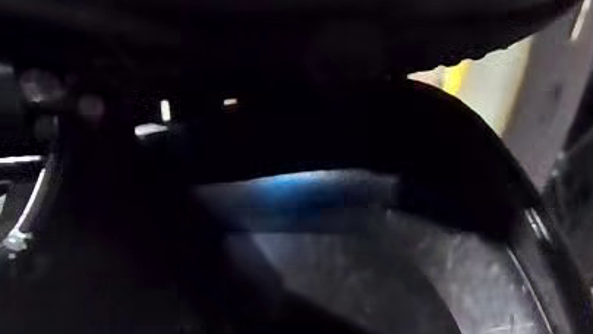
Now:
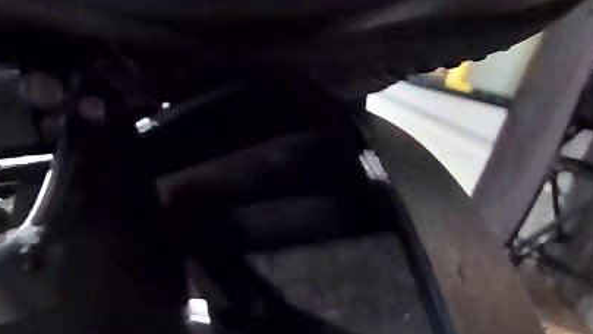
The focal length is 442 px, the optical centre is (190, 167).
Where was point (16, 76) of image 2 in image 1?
on the gripper
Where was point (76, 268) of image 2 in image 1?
on the gripper
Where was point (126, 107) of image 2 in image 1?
on the gripper
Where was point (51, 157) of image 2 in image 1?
moved
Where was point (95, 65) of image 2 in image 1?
on the gripper
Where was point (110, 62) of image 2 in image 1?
on the gripper
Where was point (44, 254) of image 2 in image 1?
on the gripper
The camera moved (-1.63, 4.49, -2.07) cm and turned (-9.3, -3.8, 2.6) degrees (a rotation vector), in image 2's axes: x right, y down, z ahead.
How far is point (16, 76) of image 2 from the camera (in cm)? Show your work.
In image 1: it moves with the camera, so can't triangulate
Estimated depth ≈ 5.6 cm
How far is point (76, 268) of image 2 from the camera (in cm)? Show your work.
In image 1: it moves with the camera, so can't triangulate
Estimated depth ≈ 5.7 cm
